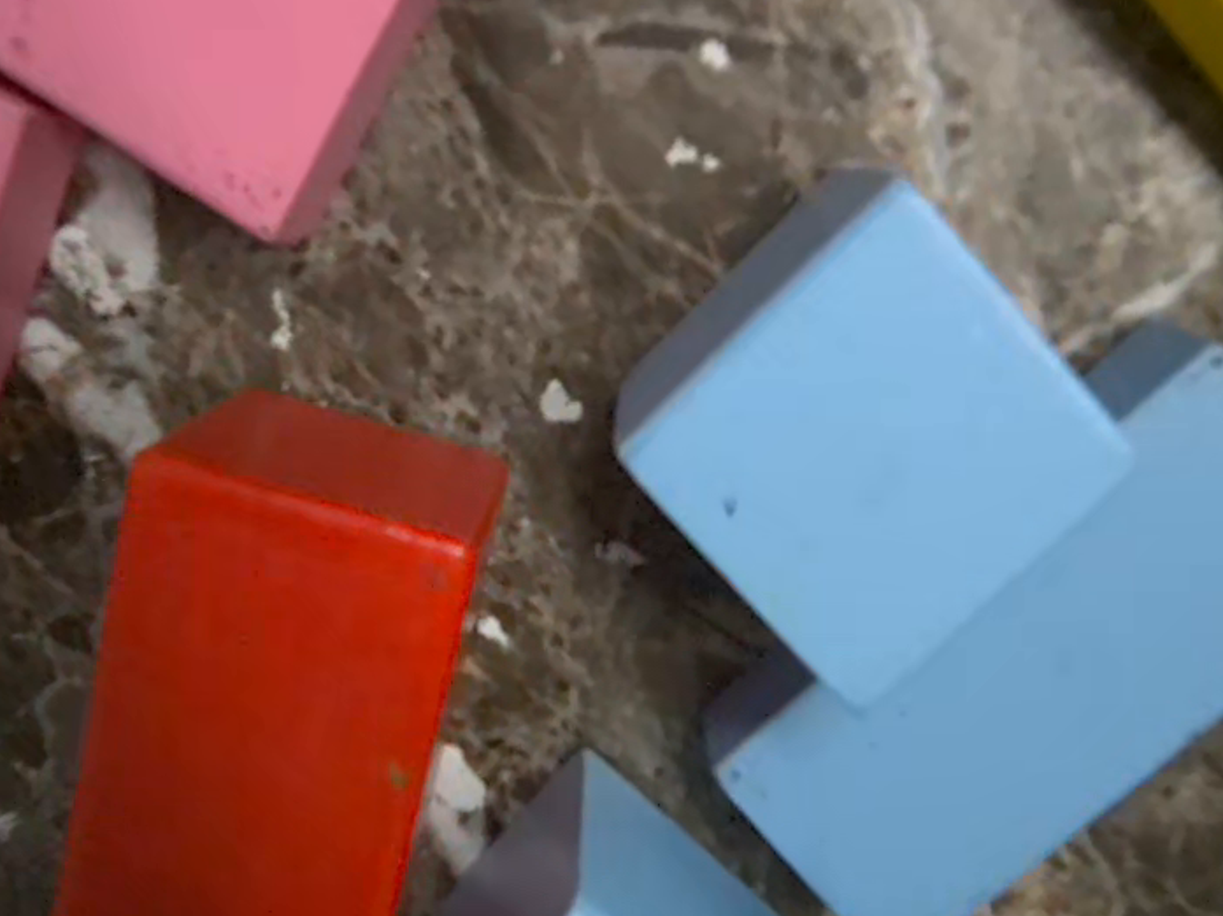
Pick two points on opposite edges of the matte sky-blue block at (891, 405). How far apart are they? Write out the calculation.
Actual size ≈ 3.0 cm
Edge pixels: (714, 565), (1012, 298)
Apparent size = √((1012 - 714)² + (565 - 298)²) = 400 px
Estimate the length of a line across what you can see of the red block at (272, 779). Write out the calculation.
Actual size ≈ 2.8 cm
Edge pixels: (86, 733), (416, 816)
Apparent size = √((416 - 86)² + (816 - 733)²) = 340 px
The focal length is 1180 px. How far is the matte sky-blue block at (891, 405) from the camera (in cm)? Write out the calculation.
Distance from the camera = focal length × actual size / apparent size = 1180 × 3.0 / 400 = 8.8 cm
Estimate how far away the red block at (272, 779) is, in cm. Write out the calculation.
Distance from the camera = focal length × actual size / apparent size = 1180 × 2.8 / 340 = 9.7 cm
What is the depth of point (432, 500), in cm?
10.2
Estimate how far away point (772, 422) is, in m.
0.09
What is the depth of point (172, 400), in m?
0.12
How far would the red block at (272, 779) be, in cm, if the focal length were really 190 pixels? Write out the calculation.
Distance from the camera = focal length × actual size / apparent size = 190 × 2.8 / 340 = 1.6 cm
